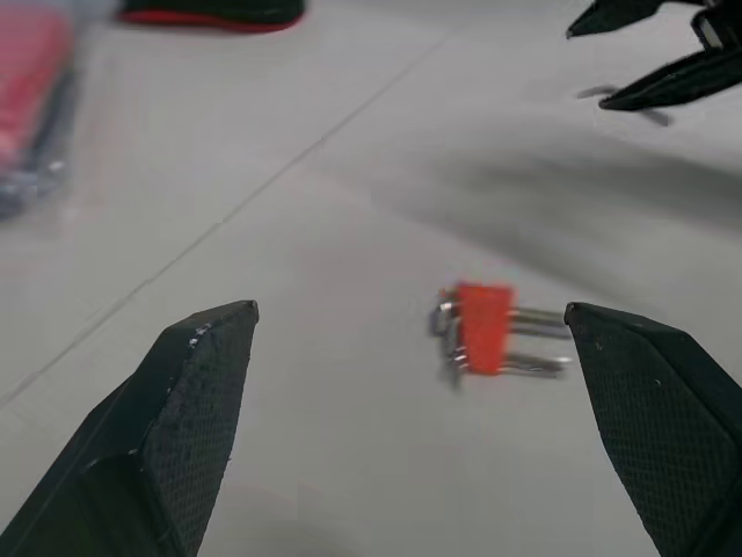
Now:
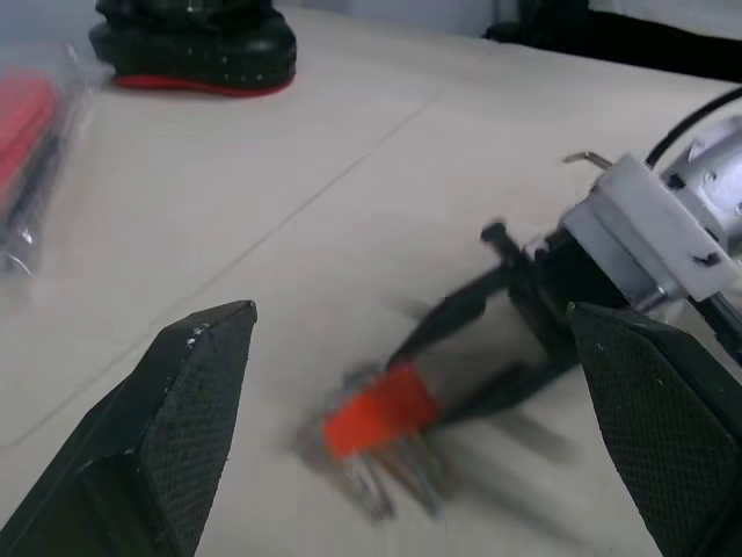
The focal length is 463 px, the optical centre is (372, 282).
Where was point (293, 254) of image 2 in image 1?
[311, 184]
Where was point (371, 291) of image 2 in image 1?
[388, 218]
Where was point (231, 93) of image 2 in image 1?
[243, 29]
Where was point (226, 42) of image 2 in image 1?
out of view
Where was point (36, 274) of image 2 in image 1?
[68, 200]
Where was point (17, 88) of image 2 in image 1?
[32, 19]
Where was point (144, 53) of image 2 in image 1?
out of view
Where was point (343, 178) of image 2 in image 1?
[359, 112]
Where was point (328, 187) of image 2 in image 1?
[344, 121]
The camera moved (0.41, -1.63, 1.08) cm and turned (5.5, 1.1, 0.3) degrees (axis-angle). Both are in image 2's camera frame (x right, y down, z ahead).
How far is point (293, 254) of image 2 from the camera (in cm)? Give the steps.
Same point in image 1: (311, 184)
Lens distortion: small
Without the rotation = (311, 184) rotated by (-5.5, -1.1, -0.3) degrees = (303, 230)
Parallax in y = 230 − 254 = -24 px
Pixels from centre = 230 − 282 = -52 px
Depth = (focal length × move down − pixels from centre × move ahead) / parallax = (463 × (-1.63) − (-52) × 1.08) / (-24) = (-754.69 − (-56.16)) / (-24) = -698.53 / (-24) = 29.1 cm
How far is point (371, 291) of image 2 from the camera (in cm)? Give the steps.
Same point in image 1: (388, 218)
Lens distortion: small
Without the rotation = (388, 218) rotated by (-5.5, -1.1, -0.3) degrees = (379, 263)
Parallax in y = 263 − 291 = -28 px
Pixels from centre = 263 − 282 = -19 px
Depth = (focal length × move down − pixels from centre × move ahead) / parallax = (463 × (-1.63) − (-19) × 1.08) / (-28) = (-754.69 − (-20.52)) / (-28) = -734.17 / (-28) = 26.2 cm
